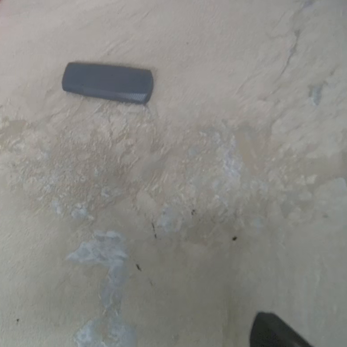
the point at x=341, y=59 vs the point at x=302, y=270 depth delta (cm): 2.4
measured depth of the point at x=125, y=318 (cm): 14.8
depth at the point at x=266, y=213 (cm): 15.9
distance between the point at x=288, y=153 and the point at x=266, y=213 (cm): 3.1
camera-to-point at x=316, y=341 distance (cm): 14.6
distance from camera to the point at x=288, y=153 (cm): 16.6
